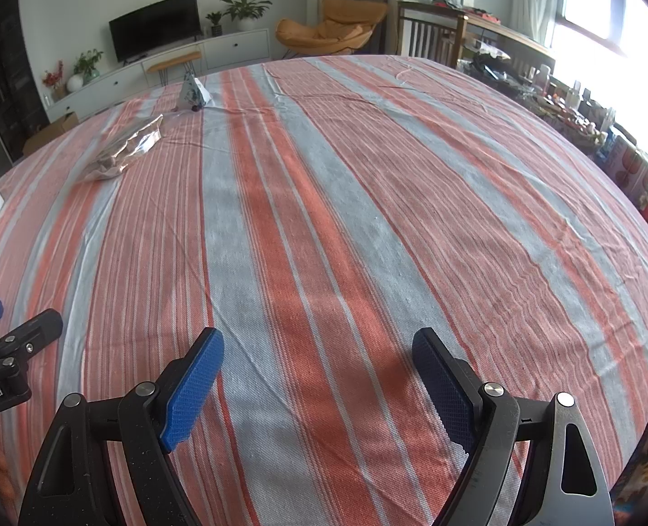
Which is at less depth: the surface at x=317, y=480 or the cloth seen at x=318, y=229?
a. the surface at x=317, y=480
b. the cloth seen at x=318, y=229
-> a.
Is it the surface at x=484, y=135 or the surface at x=240, y=475 that's farther from the camera?
a. the surface at x=484, y=135
b. the surface at x=240, y=475
-> a.
Depth estimate for the surface at x=308, y=439, please.
a. 6.6 inches
b. 3.7 inches
-> b.
What is the direct line distance between the surface at x=484, y=135 and the cloth seen at x=318, y=229?
a. 9.4 inches
b. 17.8 inches
-> a.
